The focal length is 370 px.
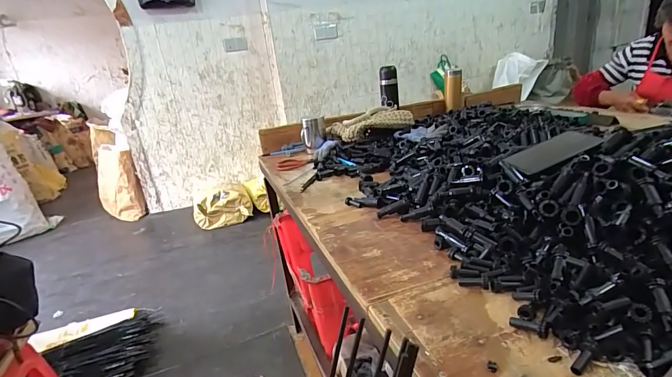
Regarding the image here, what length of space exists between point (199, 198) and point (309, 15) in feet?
5.085

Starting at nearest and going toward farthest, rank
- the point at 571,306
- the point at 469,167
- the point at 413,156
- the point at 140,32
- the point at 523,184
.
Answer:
the point at 571,306 → the point at 523,184 → the point at 469,167 → the point at 413,156 → the point at 140,32

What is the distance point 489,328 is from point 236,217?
2.119 meters

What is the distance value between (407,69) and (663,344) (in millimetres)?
2547

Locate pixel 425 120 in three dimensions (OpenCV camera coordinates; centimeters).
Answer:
(27.9, -21.2, 115.0)

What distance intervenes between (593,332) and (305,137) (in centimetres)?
93.7

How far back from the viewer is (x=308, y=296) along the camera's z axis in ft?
3.533

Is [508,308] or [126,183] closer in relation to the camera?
[508,308]

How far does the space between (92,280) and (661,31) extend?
2621 millimetres

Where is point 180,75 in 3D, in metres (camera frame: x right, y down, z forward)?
(-1.038, -0.760, 2.458)

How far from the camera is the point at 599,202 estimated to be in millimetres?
515

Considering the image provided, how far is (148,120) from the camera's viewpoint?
2493mm

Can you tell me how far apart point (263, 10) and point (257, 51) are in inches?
10.61

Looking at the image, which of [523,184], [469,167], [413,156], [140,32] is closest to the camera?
[523,184]

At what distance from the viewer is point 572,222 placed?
0.492 m

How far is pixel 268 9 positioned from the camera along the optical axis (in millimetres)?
2393

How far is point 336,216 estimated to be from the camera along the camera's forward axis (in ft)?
2.427

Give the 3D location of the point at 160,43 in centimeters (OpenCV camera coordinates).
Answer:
(-112.4, -93.1, 234.5)

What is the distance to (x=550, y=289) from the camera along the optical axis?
16.48 inches

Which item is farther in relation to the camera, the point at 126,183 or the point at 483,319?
the point at 126,183

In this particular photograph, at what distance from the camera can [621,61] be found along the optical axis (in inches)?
53.09

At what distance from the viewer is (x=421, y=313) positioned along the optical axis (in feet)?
1.482
